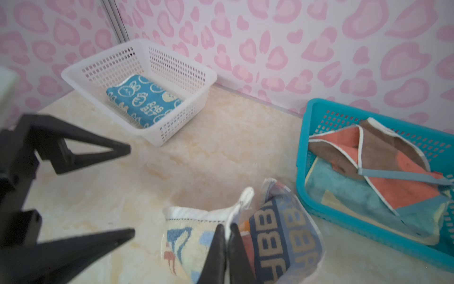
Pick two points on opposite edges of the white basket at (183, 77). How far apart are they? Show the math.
Physical size ≈ 34.4 cm
Edges: (87, 58), (196, 114)
Apparent size = √((196 − 87)² + (114 − 58)²) = 123 px
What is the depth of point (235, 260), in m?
0.066
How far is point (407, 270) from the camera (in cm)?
28.7
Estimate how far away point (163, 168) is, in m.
0.384
